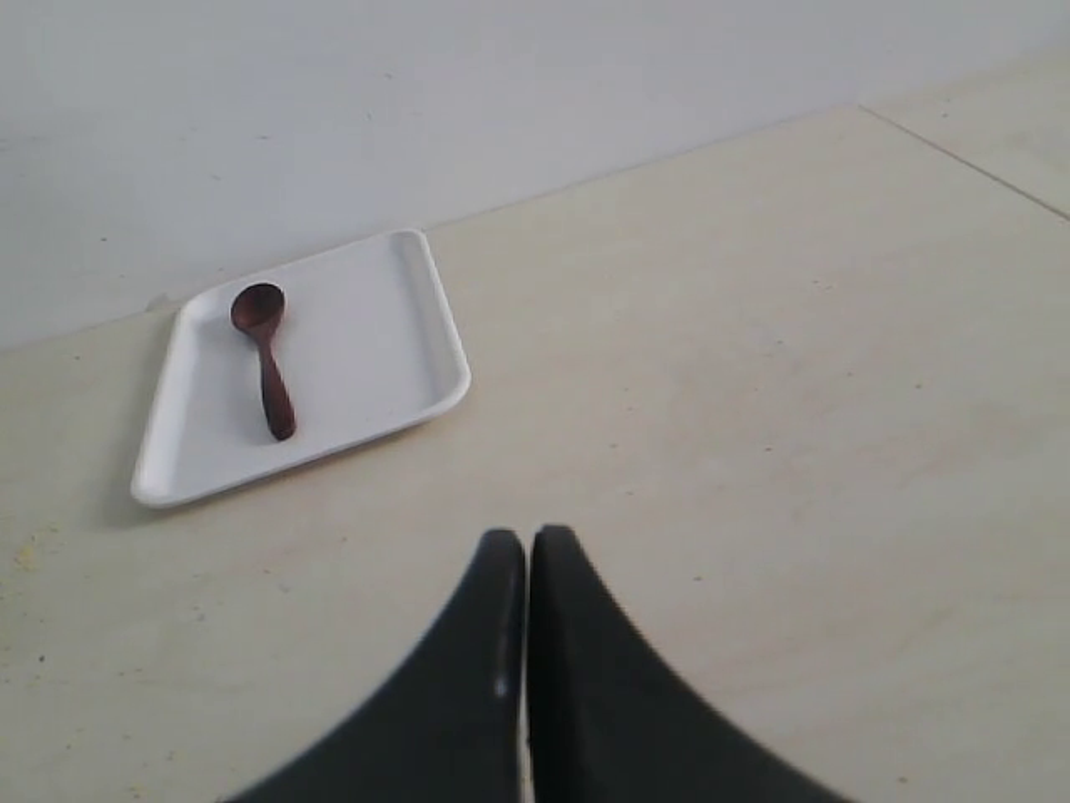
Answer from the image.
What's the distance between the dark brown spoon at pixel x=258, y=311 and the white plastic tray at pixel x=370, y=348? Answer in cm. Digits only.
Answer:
10.8
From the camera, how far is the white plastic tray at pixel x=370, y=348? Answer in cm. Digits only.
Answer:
54.1
